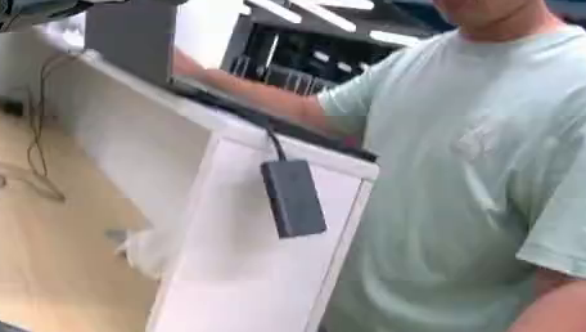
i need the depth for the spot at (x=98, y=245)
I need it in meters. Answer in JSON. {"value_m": 0.781}
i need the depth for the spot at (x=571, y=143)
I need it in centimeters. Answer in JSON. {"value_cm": 66.2}
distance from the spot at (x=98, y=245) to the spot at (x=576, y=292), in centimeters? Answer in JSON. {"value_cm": 59.9}
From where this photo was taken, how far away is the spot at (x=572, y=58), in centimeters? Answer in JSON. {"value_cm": 69.8}
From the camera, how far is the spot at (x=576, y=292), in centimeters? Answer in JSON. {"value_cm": 59.4}
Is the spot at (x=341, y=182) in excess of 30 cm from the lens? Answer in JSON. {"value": true}
